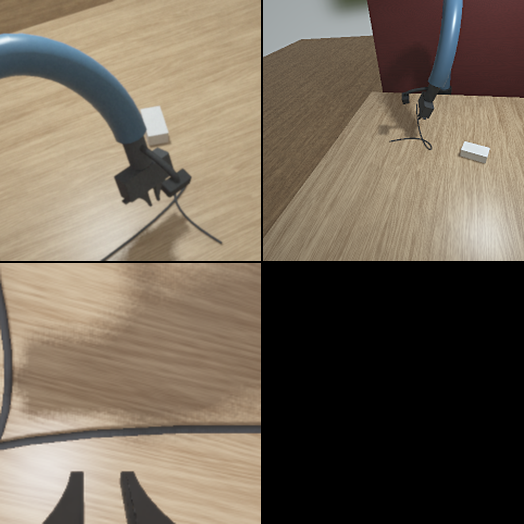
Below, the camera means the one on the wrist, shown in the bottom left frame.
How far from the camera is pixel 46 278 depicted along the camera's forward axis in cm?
15.2

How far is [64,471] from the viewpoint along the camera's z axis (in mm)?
169

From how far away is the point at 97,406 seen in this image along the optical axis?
17.0 cm

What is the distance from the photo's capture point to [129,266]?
0.540 feet

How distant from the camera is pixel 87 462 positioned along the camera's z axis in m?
0.17

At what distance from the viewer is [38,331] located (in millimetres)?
154

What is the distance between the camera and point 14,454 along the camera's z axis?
0.16 metres

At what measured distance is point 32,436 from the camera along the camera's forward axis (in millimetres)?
158

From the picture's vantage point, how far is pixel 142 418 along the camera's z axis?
17.9 cm
